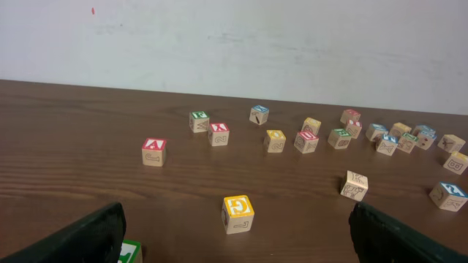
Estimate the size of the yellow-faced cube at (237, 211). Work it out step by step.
Real span ~ 4.0 cm
Endpoints: (235, 196), (240, 231)
Span in the image = sqrt((240 - 235)**2 + (231 - 196)**2) = 35 px
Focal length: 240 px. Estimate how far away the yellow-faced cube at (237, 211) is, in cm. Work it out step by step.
Distance = focal length * real span / span in the image = 240 * 4.0 / 35 = 27.4 cm
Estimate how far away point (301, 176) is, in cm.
38.9
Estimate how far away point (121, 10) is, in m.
0.501
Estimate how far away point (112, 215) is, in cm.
8.7
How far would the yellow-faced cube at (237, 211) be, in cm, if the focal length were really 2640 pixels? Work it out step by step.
Distance = focal length * real span / span in the image = 2640 * 4.0 / 35 = 301.7 cm
